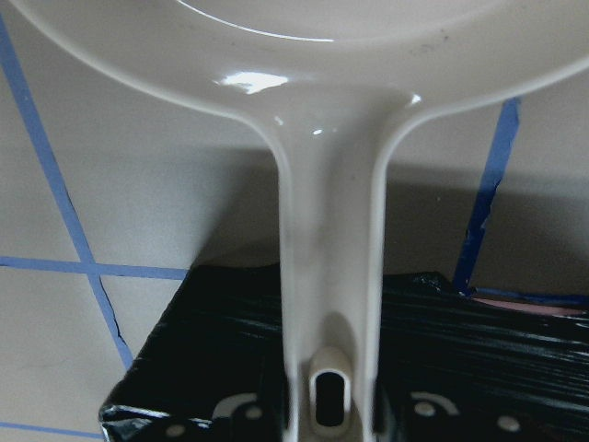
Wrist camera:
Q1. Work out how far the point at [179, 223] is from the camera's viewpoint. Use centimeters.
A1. Maybe 25.4 cm.

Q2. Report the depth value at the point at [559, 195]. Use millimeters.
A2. Roughly 215 mm.

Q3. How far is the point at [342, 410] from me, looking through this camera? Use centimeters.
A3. The camera is 14.6 cm from the point at [342, 410].

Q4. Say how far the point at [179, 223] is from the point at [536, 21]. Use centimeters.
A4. 19.8 cm

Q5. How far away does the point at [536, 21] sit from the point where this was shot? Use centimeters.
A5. It's about 14.8 cm away.

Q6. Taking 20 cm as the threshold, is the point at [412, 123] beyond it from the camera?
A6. no

